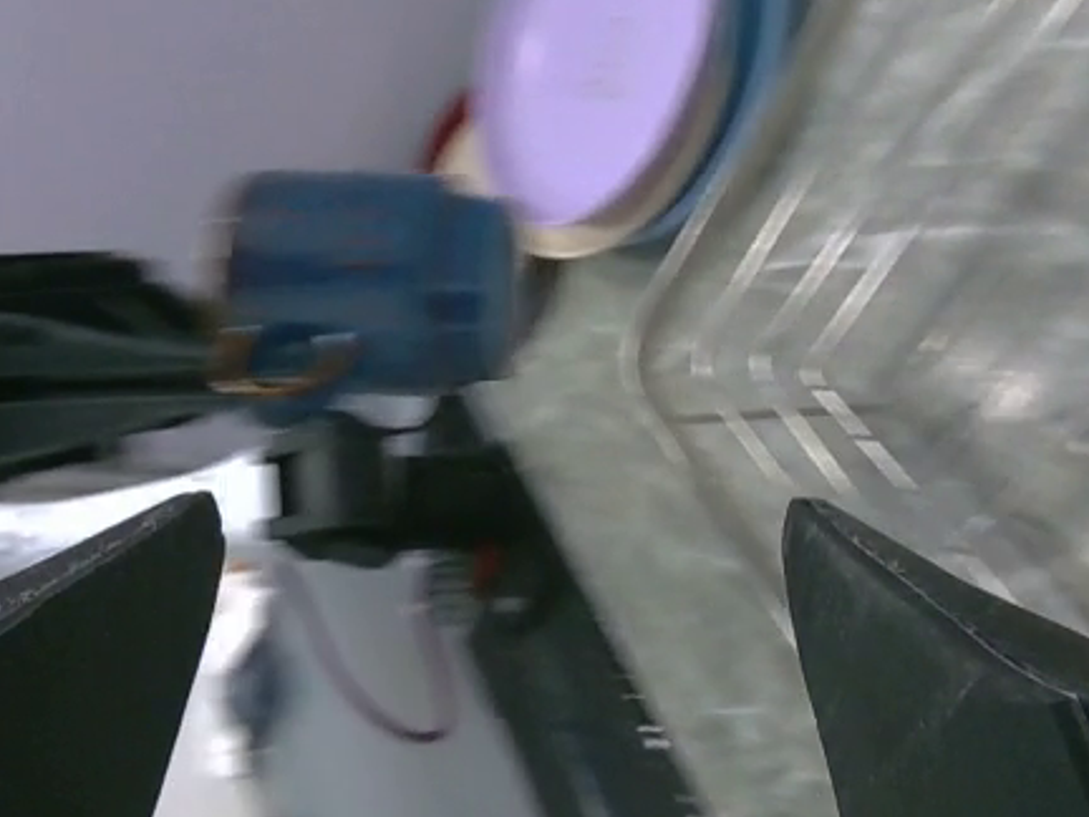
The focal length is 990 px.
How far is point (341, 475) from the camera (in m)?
0.587
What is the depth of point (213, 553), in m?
0.146
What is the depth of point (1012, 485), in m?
0.370
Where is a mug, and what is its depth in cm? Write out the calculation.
Pixel: (366, 283)
Opposite edges: (218, 297), (518, 297)
Size in pixels = 518 - 218 = 300 px
True size: about 8.2 cm
Distance = focal length * true size / size in pixels = 990 * 8.2 / 300 = 27.1 cm
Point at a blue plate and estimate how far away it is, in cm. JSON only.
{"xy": [770, 11], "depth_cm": 45.8}
